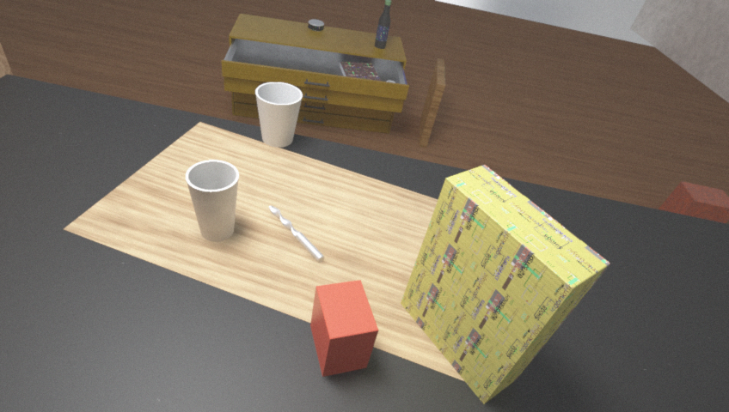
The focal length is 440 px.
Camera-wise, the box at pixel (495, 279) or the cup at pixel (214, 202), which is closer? the box
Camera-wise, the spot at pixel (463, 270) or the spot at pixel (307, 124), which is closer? the spot at pixel (463, 270)
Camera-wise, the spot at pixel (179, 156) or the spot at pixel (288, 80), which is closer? the spot at pixel (179, 156)
